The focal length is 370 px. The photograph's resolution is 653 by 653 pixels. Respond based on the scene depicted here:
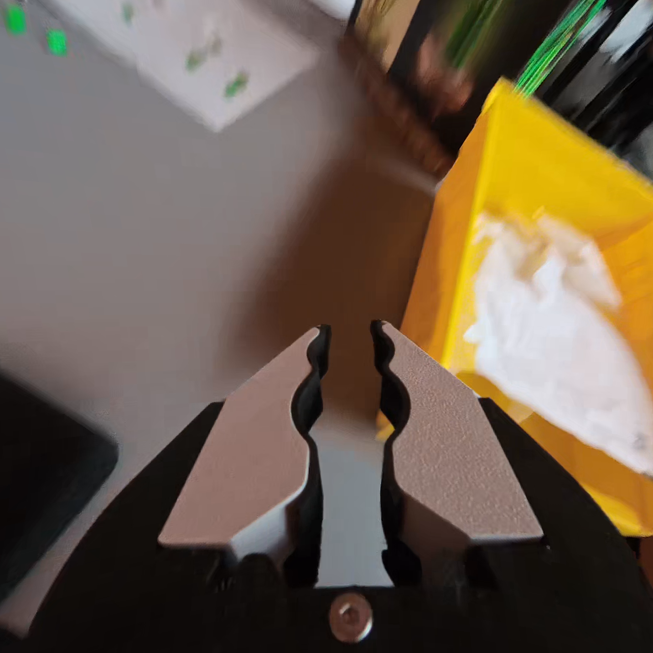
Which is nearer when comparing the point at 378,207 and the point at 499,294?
the point at 499,294

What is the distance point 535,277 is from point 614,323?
124mm

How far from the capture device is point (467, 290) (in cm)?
21.7

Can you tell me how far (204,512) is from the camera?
6.7cm

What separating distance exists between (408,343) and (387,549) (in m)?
0.169

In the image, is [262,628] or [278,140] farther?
[278,140]

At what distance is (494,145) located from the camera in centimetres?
34.0

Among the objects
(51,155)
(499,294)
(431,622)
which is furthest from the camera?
(51,155)

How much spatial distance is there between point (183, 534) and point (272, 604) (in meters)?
0.023

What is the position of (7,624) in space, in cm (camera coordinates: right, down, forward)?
(-13.8, 13.1, 16.1)

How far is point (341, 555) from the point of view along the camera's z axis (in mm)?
210

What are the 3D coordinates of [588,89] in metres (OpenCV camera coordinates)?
(1.418, -1.258, 1.986)

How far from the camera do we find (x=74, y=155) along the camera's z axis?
282 millimetres

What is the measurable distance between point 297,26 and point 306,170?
20.7 centimetres

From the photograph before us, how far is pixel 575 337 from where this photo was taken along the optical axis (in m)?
0.245

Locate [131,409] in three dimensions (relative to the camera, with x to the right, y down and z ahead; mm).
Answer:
(-110, 49, 217)

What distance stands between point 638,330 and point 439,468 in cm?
33.4

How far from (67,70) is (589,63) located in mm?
2363

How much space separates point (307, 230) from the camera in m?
0.318

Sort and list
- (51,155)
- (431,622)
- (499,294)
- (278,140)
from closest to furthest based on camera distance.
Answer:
1. (431,622)
2. (499,294)
3. (51,155)
4. (278,140)

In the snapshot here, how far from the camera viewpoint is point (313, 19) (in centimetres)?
45.7

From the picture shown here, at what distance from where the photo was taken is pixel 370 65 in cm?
41.1
